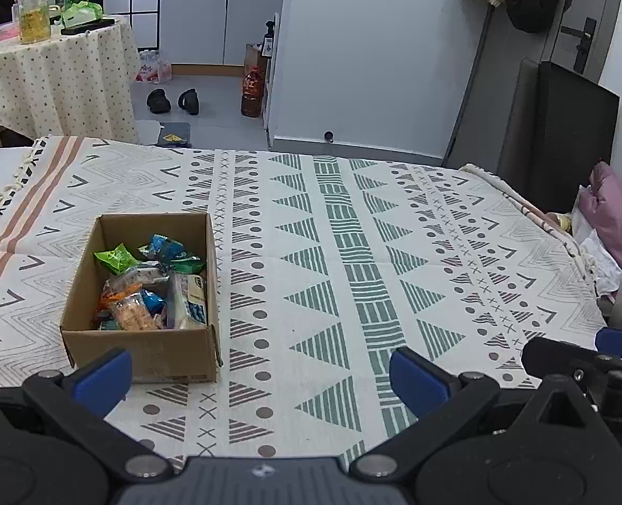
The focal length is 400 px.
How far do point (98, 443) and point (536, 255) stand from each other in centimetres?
80.7

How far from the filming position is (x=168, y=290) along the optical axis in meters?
0.449

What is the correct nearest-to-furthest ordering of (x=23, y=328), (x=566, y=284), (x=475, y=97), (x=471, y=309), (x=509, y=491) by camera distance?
1. (x=509, y=491)
2. (x=23, y=328)
3. (x=471, y=309)
4. (x=566, y=284)
5. (x=475, y=97)

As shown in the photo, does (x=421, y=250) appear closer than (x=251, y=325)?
No

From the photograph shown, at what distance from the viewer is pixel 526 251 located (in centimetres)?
71.0

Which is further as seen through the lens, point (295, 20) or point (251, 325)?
point (295, 20)

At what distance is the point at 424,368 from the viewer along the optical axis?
4.60 inches

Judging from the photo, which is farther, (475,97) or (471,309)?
(475,97)

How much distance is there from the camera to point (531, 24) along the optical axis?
1135 mm

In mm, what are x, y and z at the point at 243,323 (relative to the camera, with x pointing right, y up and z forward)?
(-84, -89, 481)

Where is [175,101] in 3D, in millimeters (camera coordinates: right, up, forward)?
(-793, 915, 2144)

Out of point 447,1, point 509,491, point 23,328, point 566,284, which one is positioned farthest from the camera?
point 447,1

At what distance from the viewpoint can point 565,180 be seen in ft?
2.897

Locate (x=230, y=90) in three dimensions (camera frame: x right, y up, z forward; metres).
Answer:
(-0.508, 1.067, 2.391)

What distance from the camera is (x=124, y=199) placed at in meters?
0.654

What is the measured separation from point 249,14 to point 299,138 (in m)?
1.273

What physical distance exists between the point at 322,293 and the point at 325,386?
150 millimetres

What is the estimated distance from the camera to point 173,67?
2.524m

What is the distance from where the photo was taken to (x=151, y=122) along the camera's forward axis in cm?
188.2

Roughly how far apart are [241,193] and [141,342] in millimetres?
434

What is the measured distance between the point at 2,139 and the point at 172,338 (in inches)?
51.01

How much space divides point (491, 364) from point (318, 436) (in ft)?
0.875

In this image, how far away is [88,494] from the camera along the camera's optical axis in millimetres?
45
